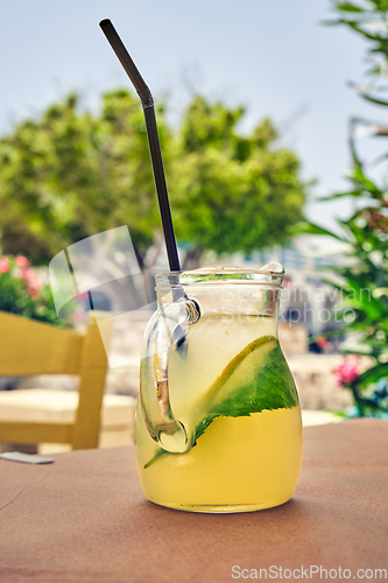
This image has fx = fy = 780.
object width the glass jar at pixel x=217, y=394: 8 centimeters
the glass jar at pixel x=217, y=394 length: 13 centimeters
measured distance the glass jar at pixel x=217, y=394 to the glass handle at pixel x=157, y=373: 4 centimeters
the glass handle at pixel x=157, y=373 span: 7 centimeters
